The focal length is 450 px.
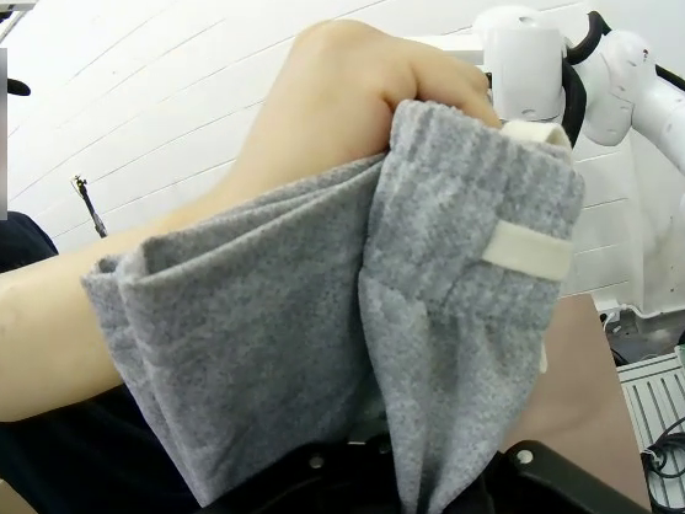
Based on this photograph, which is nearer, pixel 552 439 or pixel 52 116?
pixel 552 439

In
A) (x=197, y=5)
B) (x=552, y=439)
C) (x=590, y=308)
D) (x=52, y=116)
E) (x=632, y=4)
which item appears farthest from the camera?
(x=52, y=116)

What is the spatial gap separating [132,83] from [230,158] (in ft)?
1.907

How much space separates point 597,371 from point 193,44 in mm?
1722

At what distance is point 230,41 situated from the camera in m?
1.539

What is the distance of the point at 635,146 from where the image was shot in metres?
1.351

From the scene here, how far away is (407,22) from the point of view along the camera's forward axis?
1386 millimetres

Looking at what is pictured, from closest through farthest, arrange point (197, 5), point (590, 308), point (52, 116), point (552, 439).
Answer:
point (552, 439) < point (590, 308) < point (197, 5) < point (52, 116)

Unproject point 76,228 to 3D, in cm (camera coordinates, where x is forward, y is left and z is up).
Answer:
(220.6, 149.8, 16.4)

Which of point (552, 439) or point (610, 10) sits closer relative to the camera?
point (552, 439)

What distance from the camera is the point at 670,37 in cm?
113.2

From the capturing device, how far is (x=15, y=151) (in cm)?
206.8

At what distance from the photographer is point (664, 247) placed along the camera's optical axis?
149.8 cm

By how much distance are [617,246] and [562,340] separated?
1.185m

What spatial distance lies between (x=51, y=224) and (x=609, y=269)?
292.4cm

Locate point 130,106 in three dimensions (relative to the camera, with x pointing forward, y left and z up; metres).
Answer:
(1.756, 0.941, 0.671)

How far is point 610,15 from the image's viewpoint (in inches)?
46.44

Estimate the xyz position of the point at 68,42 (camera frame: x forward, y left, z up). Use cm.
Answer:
(164.9, 129.4, 101.3)

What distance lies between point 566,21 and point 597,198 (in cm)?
66.9

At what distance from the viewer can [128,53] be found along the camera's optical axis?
5.362 feet

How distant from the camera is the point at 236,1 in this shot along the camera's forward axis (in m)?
1.456

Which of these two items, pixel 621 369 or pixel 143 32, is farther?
pixel 143 32

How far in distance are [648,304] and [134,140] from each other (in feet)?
7.970
